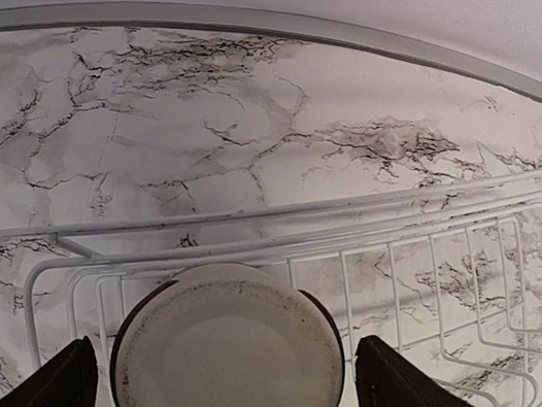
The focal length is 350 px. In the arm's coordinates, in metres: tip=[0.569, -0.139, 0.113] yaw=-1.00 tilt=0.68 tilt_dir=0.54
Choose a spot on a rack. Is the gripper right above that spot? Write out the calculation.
Rack: at (195, 232)
Where the gripper would land: (225, 361)
Offset right in the picture ≈ -0.015 m
Offset up in the picture ≈ 0.050 m
Picture right, in the arm's axes = (cos(yaw), sin(yaw)) = (cos(-1.00), sin(-1.00)) = (0.540, -0.841)
Picture up, in the arm's axes = (-sin(yaw), cos(yaw)) = (0.841, 0.540)
Move = offset right × picture right + offset up × picture up = -0.015 × (0.540, -0.841) + 0.050 × (0.841, 0.540) = (0.034, 0.040) m
Goal = tip + move = (0.569, -0.139) + (0.034, 0.040) = (0.603, -0.099) m
Length of the move = √(0.034² + 0.040²) = 0.052 m
Lined up (within 0.02 m)? 0.052 ≥ 0.02, so no
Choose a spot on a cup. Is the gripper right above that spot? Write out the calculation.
Cup: at (228, 348)
Where the gripper would land: (225, 361)
Offset right in the picture ≈ 0.000 m
Offset up in the picture ≈ 0.006 m
Picture right, in the arm's axes = (cos(yaw), sin(yaw)) = (cos(-1.00), sin(-1.00)) = (0.540, -0.841)
Picture up, in the arm's axes = (-sin(yaw), cos(yaw)) = (0.841, 0.540)
Move = offset right × picture right + offset up × picture up = 0.000 × (0.540, -0.841) + 0.006 × (0.841, 0.540) = (0.005, 0.003) m
Goal = tip + move = (0.569, -0.139) + (0.005, 0.003) = (0.574, -0.136) m
Length of the move = √(0.005² + 0.003²) = 0.006 m
Lined up (within 0.02 m)? 0.006 < 0.02, so yes
